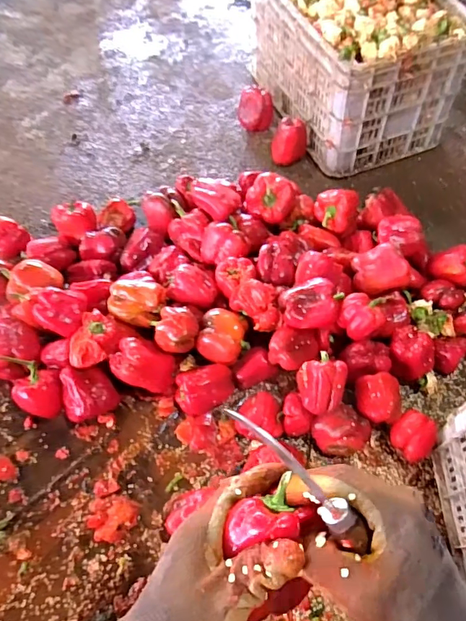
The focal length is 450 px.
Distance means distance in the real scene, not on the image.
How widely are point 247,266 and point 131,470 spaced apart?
1.369ft

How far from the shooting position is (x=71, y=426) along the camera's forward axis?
31.85 inches

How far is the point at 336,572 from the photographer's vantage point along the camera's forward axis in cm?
23.9

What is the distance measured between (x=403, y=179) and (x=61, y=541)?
3.568 feet

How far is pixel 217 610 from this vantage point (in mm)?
241

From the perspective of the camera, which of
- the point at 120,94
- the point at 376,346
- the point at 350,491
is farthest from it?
the point at 120,94

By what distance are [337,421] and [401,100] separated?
2.486 feet

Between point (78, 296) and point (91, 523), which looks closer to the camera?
point (91, 523)

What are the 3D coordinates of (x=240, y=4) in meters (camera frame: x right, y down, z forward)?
(0.034, -0.950, 1.582)

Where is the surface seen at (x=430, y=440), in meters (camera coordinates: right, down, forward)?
(0.337, 0.221, 0.709)

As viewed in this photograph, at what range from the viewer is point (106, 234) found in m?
0.966

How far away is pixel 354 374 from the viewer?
773mm

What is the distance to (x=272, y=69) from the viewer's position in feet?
4.066

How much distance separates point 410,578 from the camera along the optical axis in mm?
227

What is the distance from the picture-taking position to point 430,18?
1.002 meters

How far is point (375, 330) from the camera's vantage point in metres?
0.780

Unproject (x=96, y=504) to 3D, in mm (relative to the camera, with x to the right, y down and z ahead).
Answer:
(-224, 324, 729)

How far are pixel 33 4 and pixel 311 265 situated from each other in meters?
1.340

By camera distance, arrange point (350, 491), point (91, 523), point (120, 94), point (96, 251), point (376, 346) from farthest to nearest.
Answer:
point (120, 94), point (96, 251), point (376, 346), point (91, 523), point (350, 491)

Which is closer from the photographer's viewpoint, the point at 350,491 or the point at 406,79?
the point at 350,491

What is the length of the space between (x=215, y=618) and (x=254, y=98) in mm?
1178

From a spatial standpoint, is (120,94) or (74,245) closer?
(74,245)

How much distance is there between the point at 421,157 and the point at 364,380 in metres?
0.717
